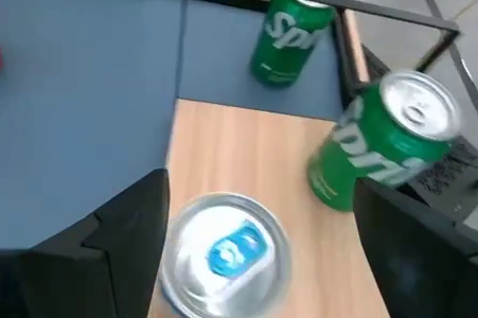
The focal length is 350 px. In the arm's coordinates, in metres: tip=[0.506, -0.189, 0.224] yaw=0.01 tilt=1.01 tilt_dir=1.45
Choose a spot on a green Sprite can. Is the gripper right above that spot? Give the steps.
Green Sprite can: pixel (393, 133)
Going straight down, the gripper lands at: (241, 234)
Gap right in the image ~ 0.099 m
Gap up in the image ~ 0.076 m
Image right, in the arm's axes = (cos(yaw), sin(yaw)) = (cos(0.01), sin(0.01)) = (1.000, 0.010)
Image up, in the arm's axes = (-sin(yaw), cos(yaw)) = (-0.010, 1.000)
Move = gap right * image right + gap up * image up = 0.099 * (1.000, 0.010) + 0.076 * (-0.010, 1.000) = (0.098, 0.077) m
New position = tip + move = (0.506, -0.189) + (0.098, 0.077) = (0.604, -0.112) m
Length of the move = sqrt(0.098**2 + 0.077**2) = 0.125 m
Lined up (within 0.02 m)? 0.125 >= 0.02, so no
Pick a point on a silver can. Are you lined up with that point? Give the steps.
Silver can: pixel (226, 258)
Going straight down, the gripper lands at: (241, 234)
Gap right in the image ~ -0.006 m
Gap up in the image ~ -0.010 m
Image right, in the arm's axes = (cos(yaw), sin(yaw)) = (cos(0.01), sin(0.01)) = (1.000, 0.010)
Image up, in the arm's axes = (-sin(yaw), cos(yaw)) = (-0.010, 1.000)
Move = gap right * image right + gap up * image up = -0.006 * (1.000, 0.010) + (-0.010) * (-0.010, 1.000) = (-0.006, -0.010) m
New position = tip + move = (0.506, -0.189) + (-0.006, -0.010) = (0.500, -0.199) m
Length of the move = sqrt((-0.006)**2 + (-0.010)**2) = 0.012 m
Lined up (within 0.02 m)? 0.012 < 0.02, so yes
